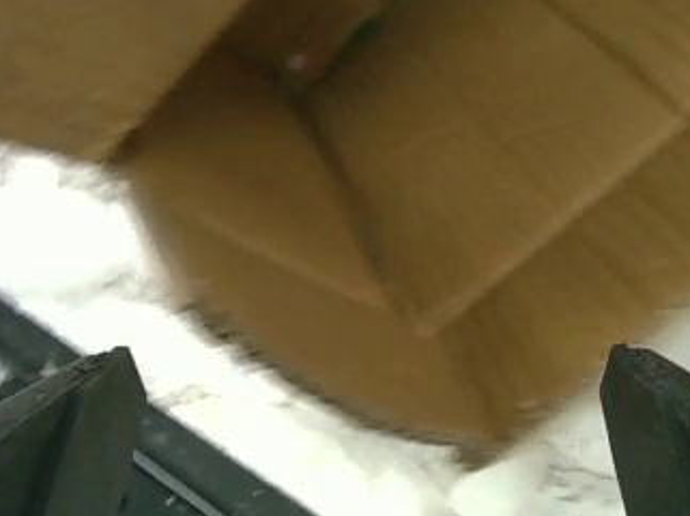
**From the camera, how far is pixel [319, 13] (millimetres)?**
412 millimetres

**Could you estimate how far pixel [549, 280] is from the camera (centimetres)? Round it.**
26 centimetres

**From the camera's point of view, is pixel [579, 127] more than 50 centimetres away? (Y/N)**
N

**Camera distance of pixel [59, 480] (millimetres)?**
118 millimetres

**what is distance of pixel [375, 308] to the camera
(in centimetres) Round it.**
27 centimetres

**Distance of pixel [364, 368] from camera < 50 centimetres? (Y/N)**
Y

